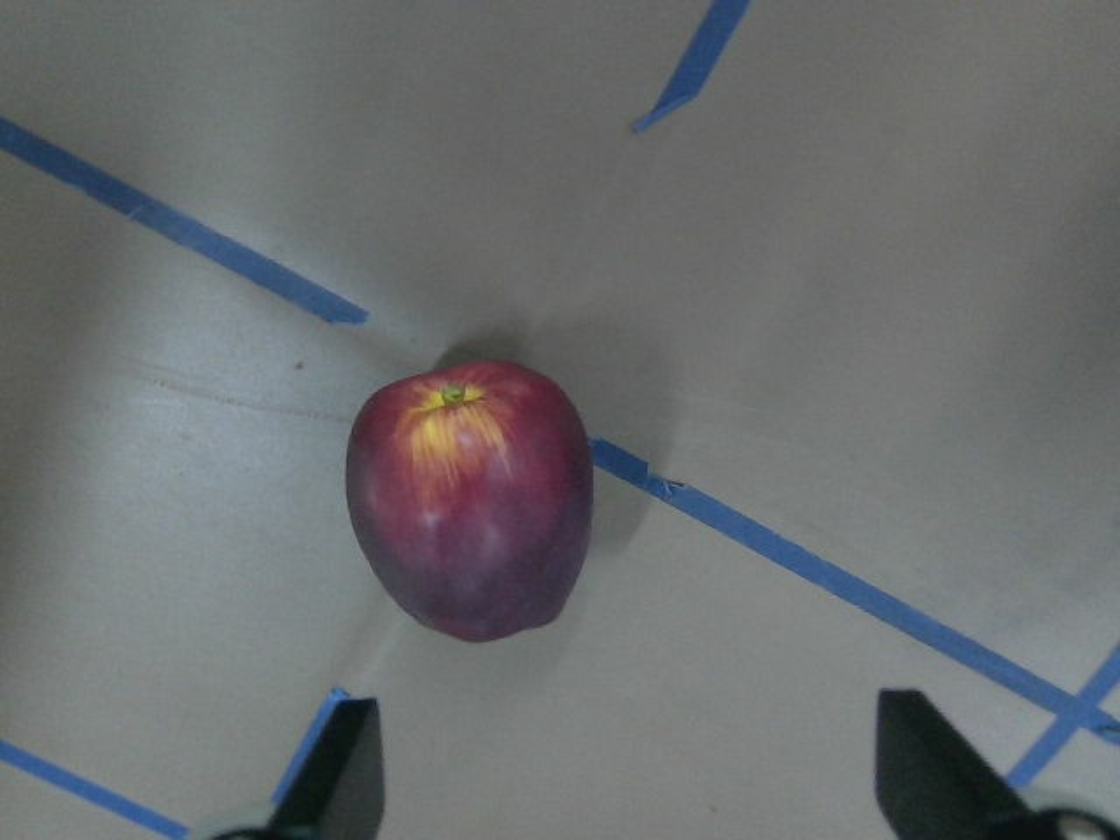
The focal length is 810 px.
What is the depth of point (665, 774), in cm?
32.3
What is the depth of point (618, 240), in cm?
26.6
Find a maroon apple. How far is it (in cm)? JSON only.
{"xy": [468, 455], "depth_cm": 21.7}
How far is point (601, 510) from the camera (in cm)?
29.3
